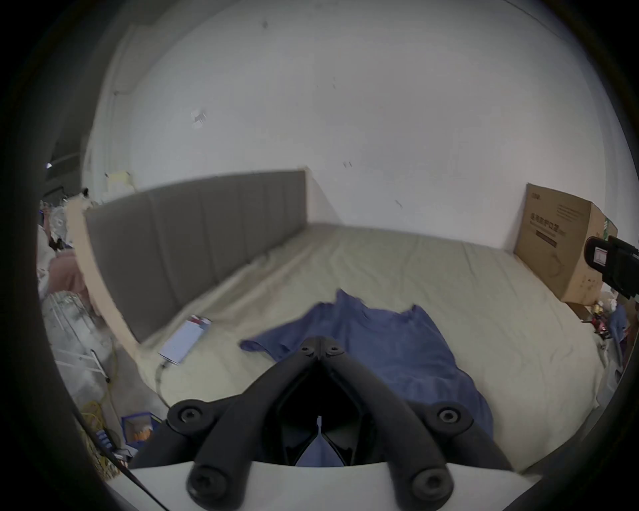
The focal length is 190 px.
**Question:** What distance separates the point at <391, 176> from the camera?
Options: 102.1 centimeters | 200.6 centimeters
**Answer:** 102.1 centimeters

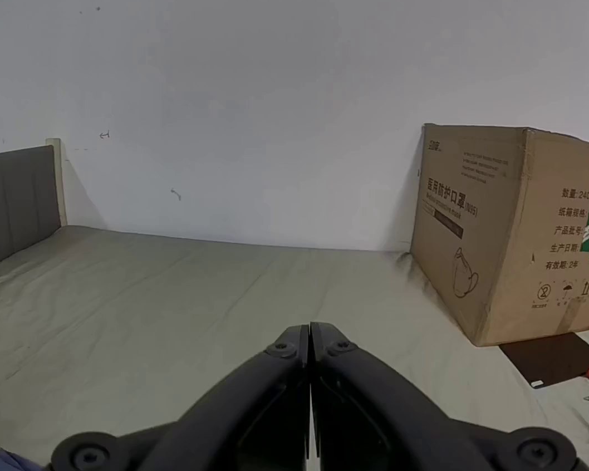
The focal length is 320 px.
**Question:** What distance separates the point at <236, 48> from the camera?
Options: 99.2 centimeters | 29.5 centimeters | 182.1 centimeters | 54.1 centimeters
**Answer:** 99.2 centimeters

